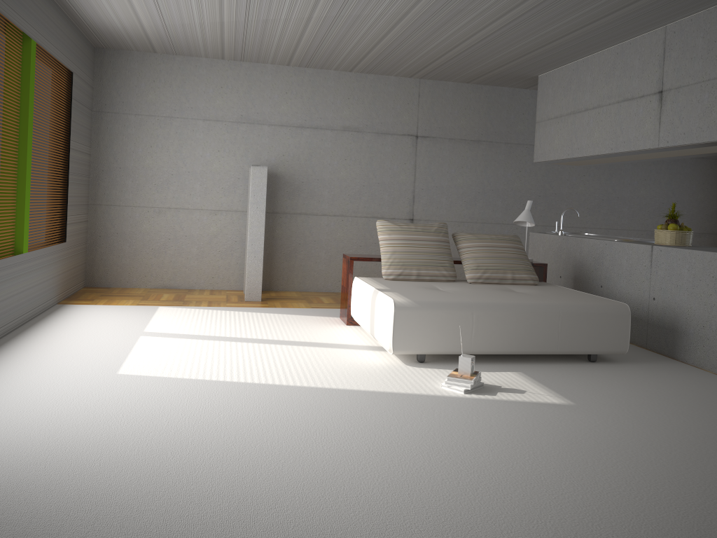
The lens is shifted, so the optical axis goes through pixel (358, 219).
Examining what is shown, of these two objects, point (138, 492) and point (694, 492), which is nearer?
point (138, 492)

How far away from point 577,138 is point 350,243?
337 cm

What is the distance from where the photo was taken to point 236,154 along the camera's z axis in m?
8.51

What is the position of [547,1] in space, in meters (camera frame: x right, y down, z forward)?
(1.67, -1.93, 5.47)

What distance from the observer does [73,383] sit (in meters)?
4.03

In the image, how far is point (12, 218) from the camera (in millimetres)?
5563

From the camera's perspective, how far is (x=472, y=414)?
3.83m

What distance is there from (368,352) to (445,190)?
430 centimetres

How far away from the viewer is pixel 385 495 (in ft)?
8.82

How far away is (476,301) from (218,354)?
84.5 inches

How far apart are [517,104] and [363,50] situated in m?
2.97

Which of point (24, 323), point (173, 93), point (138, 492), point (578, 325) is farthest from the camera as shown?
point (173, 93)

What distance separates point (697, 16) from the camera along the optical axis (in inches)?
220

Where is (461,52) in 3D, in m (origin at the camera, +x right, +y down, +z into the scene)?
(1.23, -1.99, 7.42)

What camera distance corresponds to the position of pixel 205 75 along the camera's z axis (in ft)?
27.5

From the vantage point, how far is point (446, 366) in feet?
16.3

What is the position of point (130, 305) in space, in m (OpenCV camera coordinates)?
(-2.58, 0.97, 6.99)

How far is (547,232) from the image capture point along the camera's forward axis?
825cm

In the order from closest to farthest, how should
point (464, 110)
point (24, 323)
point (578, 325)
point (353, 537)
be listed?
point (353, 537) → point (578, 325) → point (24, 323) → point (464, 110)

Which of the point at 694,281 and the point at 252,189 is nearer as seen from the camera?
the point at 694,281

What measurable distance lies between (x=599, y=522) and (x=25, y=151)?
5333mm

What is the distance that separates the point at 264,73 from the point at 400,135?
211 centimetres
